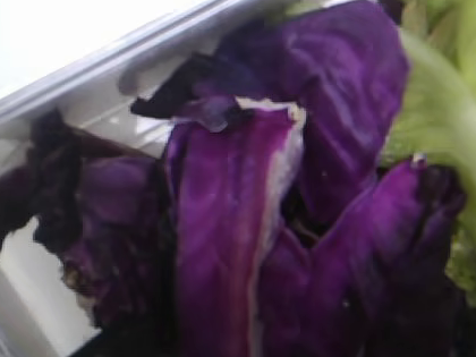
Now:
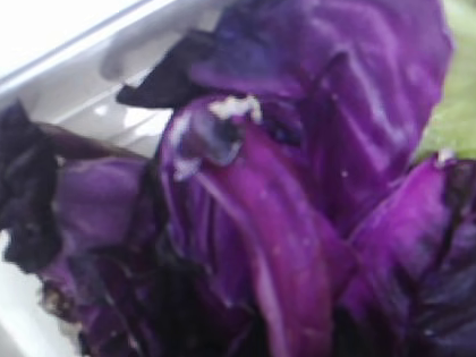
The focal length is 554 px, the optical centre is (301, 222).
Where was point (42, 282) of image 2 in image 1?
[63, 263]
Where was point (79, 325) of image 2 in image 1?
[93, 299]
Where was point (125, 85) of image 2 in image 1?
[138, 98]
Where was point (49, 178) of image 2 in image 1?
[75, 172]
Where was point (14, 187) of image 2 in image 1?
[46, 178]
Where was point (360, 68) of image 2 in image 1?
[331, 88]
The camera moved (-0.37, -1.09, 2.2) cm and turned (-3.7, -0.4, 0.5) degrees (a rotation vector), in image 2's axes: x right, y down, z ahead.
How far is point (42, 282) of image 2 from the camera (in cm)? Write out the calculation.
In image 1: (63, 263)
Lens distortion: small
Without the rotation = (63, 263) rotated by (3.7, 0.4, -0.5) degrees = (68, 229)
Disparity in y = 229 - 282 = -53 px
Pixels from centre = 229 - 222 = 7 px
Depth = (focal length * move down - pixels from centre * move ahead) / disparity = (554 * (-1.09) - 7 * 2.2) / (-53) = (-603.86 - 15.4) / (-53) = -619.26 / (-53) = 11.7 cm
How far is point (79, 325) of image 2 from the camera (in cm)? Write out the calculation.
In image 1: (93, 299)
Lens distortion: small
Without the rotation = (93, 299) rotated by (3.7, 0.4, -0.5) degrees = (99, 264)
Disparity in y = 264 - 325 = -61 px
Pixels from centre = 264 - 222 = 42 px
Depth = (focal length * move down - pixels from centre * move ahead) / disparity = (554 * (-1.09) - 42 * 2.2) / (-61) = (-603.86 - 92.4) / (-61) = -696.26 / (-61) = 11.4 cm
